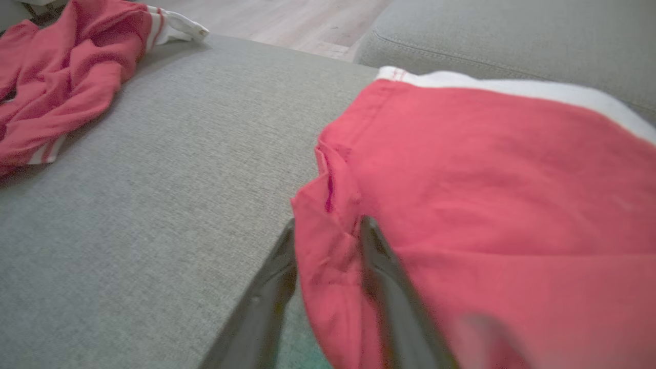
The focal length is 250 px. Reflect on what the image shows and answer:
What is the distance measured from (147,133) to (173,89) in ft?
0.201

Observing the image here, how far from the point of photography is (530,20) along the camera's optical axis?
0.344 m

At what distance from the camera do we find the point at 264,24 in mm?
1170

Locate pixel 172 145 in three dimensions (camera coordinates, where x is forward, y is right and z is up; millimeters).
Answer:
(178, -110, 42)

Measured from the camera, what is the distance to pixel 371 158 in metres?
0.143

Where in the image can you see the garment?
[487,179]

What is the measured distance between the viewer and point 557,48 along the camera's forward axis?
316 millimetres

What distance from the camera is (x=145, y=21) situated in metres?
0.233

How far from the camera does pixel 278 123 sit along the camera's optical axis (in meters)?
0.190

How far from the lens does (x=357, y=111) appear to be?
16.0cm

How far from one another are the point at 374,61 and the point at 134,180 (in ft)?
1.216

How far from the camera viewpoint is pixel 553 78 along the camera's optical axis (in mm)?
309

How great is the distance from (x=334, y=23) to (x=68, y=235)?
1.341 m

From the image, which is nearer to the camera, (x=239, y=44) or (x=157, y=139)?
(x=157, y=139)

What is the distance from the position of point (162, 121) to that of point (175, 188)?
76 millimetres

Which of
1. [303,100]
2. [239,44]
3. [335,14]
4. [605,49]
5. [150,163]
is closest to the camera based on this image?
[150,163]

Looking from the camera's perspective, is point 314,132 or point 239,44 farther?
point 239,44

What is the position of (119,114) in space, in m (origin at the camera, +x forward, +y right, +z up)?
(0.203, -0.171, 0.074)
